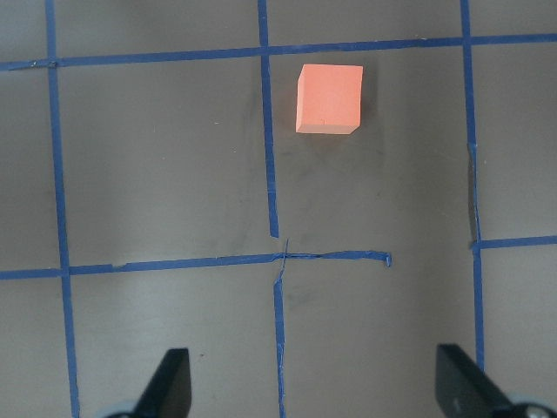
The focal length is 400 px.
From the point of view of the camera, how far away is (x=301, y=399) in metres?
0.477

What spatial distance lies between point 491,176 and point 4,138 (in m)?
0.563

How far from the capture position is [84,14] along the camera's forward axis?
45.5cm

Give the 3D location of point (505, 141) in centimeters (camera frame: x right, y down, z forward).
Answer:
(26.4, -8.1, 47.2)

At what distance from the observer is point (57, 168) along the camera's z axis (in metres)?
0.461

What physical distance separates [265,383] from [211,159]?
27.0 centimetres

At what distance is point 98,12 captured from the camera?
0.456 m

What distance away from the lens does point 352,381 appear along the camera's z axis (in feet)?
1.568

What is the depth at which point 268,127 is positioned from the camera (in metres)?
0.465

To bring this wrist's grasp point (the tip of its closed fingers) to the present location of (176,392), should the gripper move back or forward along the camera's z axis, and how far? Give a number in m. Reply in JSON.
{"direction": "back", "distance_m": 0.034}

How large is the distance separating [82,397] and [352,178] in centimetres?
40.6

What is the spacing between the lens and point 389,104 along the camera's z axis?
46.7 cm

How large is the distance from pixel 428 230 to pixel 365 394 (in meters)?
0.209

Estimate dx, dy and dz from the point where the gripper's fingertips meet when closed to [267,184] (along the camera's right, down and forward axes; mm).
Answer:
(-26, -88, 307)

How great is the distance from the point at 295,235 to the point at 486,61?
0.985ft

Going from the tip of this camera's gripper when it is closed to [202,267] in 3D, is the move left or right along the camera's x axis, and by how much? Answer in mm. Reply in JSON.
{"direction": "left", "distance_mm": 102}

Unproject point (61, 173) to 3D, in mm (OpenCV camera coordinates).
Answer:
(-249, -42, 461)

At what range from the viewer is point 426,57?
1.530 ft

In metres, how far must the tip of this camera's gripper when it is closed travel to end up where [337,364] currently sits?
0.344

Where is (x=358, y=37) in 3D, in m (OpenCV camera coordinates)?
(0.090, -0.198, 0.464)

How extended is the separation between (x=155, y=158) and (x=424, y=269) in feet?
1.110

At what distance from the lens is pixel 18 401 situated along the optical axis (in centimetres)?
47.0
